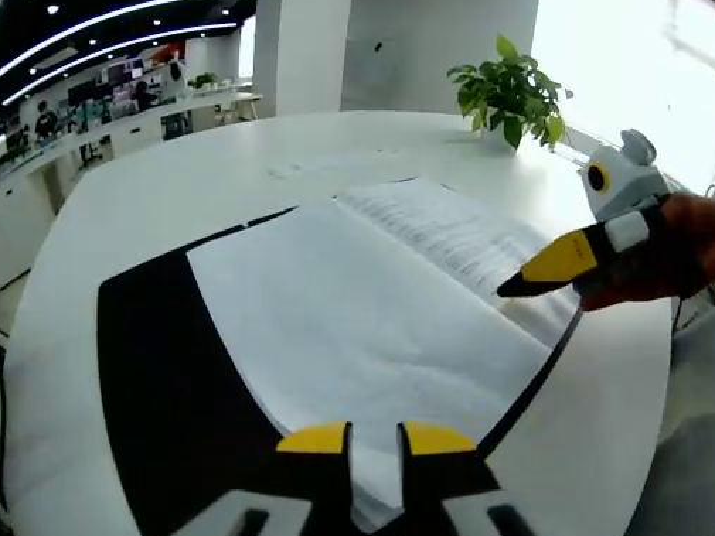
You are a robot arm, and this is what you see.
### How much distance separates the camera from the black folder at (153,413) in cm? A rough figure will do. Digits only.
14

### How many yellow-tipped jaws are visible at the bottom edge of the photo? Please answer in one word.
Two

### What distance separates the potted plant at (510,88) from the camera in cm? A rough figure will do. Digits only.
68

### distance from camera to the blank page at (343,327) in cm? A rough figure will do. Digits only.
21

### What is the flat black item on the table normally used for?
Holding documents

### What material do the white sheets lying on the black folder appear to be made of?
Paper

